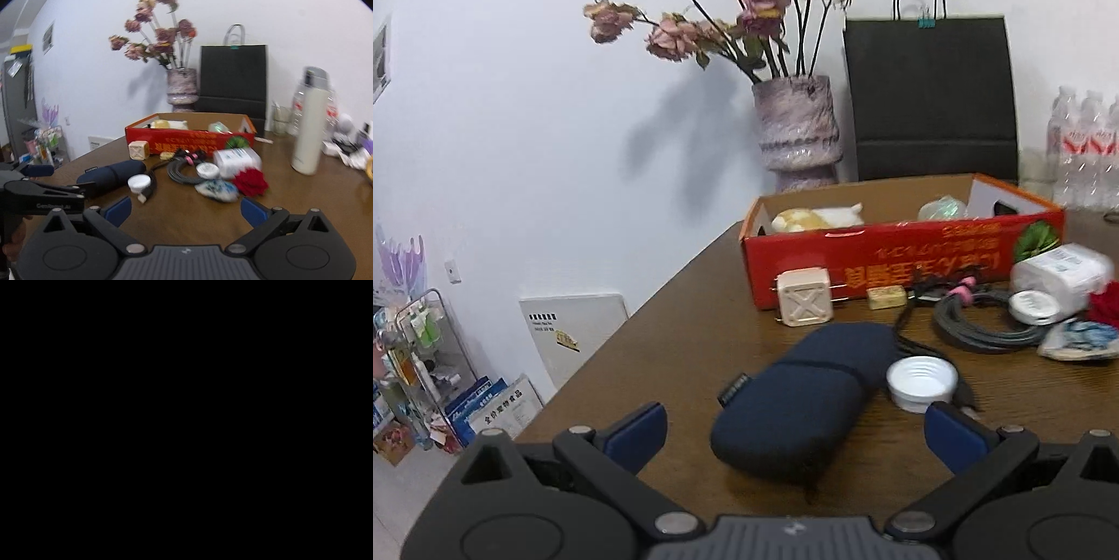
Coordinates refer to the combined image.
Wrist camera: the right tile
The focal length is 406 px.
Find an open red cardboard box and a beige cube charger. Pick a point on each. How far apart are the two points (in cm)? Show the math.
Open red cardboard box: at (890, 263), depth ≈ 35.2 cm
Beige cube charger: at (805, 298), depth ≈ 33.0 cm
Gap in the image plane ≈ 8.3 cm
Depth gap = 35.2 - 33.0 = 2.2 cm
Total distance = √(gap in the image plane² + depth gap²) = √(8.3² + 2.2²) = 8.6 cm
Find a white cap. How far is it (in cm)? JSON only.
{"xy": [921, 376], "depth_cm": 23.1}
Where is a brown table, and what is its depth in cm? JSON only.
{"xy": [674, 344], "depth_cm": 34.2}
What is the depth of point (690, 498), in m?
0.190
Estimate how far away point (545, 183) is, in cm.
81.6
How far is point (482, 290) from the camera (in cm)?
102.9
